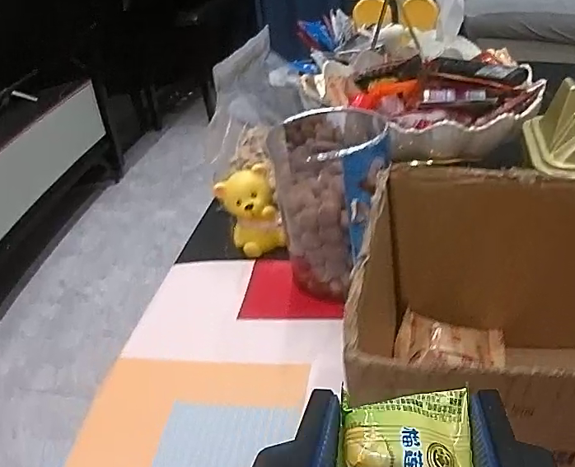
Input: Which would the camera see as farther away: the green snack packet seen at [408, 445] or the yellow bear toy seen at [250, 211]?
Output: The yellow bear toy is more distant.
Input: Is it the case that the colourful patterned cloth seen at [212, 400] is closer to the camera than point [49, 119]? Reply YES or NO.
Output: YES.
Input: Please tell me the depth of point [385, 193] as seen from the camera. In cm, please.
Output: Looks like 28.4 cm.
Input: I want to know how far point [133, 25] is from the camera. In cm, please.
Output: Approximately 174.5 cm.
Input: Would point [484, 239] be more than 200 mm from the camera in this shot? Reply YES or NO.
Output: YES.
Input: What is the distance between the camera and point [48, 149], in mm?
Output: It's about 1398 mm away.
